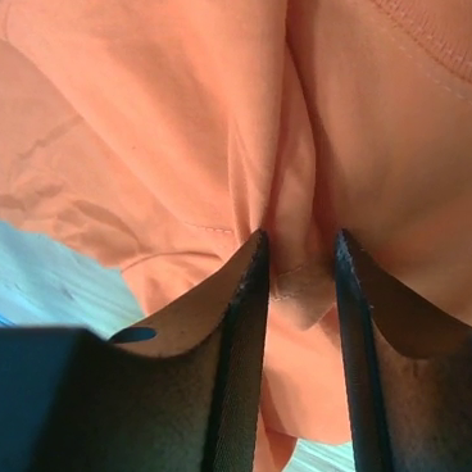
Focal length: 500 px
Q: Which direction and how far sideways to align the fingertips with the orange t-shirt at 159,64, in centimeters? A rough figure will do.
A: Left by 5 centimeters.
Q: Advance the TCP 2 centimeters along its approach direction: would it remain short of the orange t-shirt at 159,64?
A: Yep.
